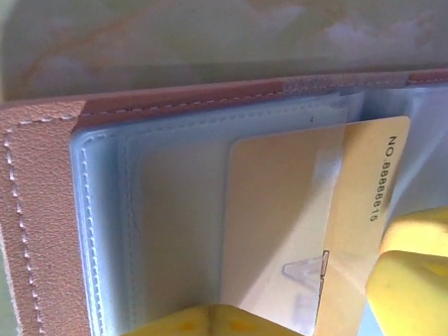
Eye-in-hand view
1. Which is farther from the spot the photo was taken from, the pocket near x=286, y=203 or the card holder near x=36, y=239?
The pocket.
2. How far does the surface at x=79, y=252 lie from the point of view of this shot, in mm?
73 millimeters.
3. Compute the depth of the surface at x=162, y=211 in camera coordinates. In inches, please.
3.0 inches.
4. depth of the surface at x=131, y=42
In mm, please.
70 millimeters.
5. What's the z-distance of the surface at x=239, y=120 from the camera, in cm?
7.9 centimeters.
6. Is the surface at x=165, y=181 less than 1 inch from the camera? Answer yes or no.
No.
